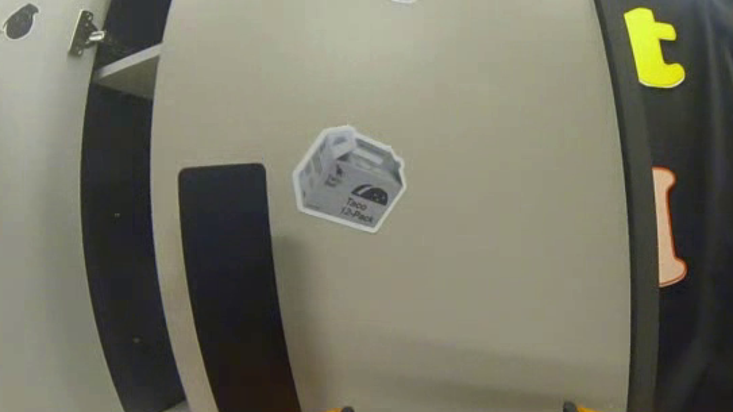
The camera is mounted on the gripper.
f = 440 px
In this picture, how far from the camera is the surface at (334, 84)?
[A] 19.0 centimetres
[B] 10.5 centimetres
A
the camera and the surface at (419, 176) more than 46 centimetres apart?
[A] Yes
[B] No
B
What is the depth value of the surface at (622, 237)?
[A] 27.7 centimetres
[B] 46.1 centimetres
[C] 76.6 centimetres
[D] 16.6 centimetres
D
distance from camera to the surface at (556, 181)?
[A] 36.7 centimetres
[B] 17.4 centimetres
[C] 77.6 centimetres
[D] 164.0 centimetres
B
Which is the more faraway one, the surface at (564, 239) or the surface at (666, 305)?
[A] the surface at (666, 305)
[B] the surface at (564, 239)
A
